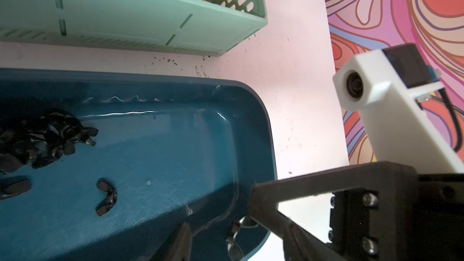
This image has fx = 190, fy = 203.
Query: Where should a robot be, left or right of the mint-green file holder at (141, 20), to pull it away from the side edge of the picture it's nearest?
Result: right
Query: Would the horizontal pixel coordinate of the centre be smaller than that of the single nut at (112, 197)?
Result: no
